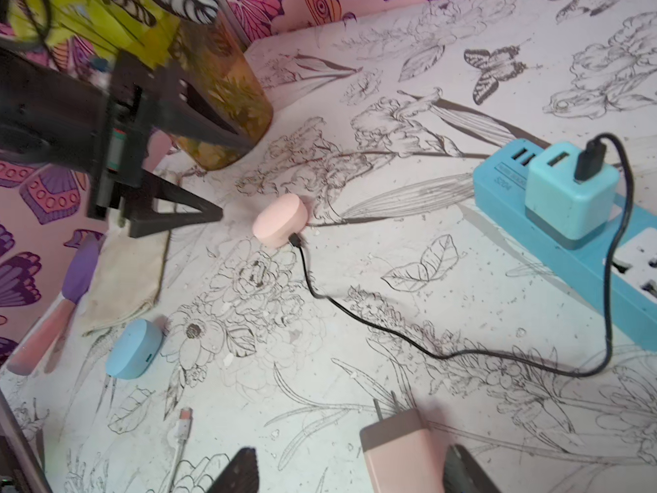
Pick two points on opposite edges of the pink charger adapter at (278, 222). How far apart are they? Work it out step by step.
Physical size ≈ 5.7 cm
Edges: (259, 240), (303, 202)
Size in the image = sqrt((303 - 259)^2 + (240 - 202)^2) = 58 px
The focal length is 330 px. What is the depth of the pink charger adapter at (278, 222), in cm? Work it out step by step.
Distance from the camera = focal length * physical size / size in the image = 330 * 5.7 / 58 = 32.4 cm
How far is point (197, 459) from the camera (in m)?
0.276
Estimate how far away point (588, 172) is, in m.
0.166
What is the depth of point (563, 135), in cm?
27.9
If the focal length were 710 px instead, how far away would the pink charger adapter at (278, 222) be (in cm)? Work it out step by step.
Distance from the camera = focal length * physical size / size in the image = 710 * 5.7 / 58 = 69.8 cm
